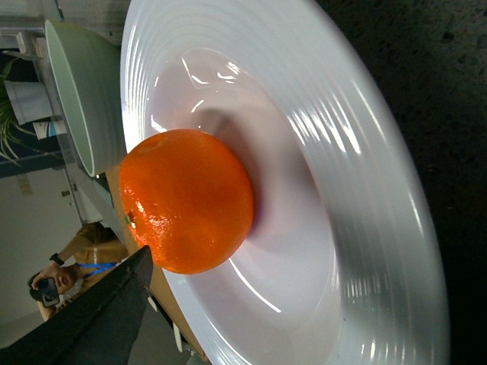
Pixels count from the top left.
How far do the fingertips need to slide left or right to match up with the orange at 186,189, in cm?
3.2 centimetres to the left or so.
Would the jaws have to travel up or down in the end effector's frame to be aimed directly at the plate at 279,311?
Move down.
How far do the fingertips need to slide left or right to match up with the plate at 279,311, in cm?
1.1 centimetres to the right or so.
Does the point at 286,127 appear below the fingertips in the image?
No.
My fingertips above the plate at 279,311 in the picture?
Yes.
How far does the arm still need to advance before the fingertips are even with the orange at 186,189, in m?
That'd be 0.036 metres.
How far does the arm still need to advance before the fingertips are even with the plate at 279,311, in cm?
Close to 2.7 centimetres.
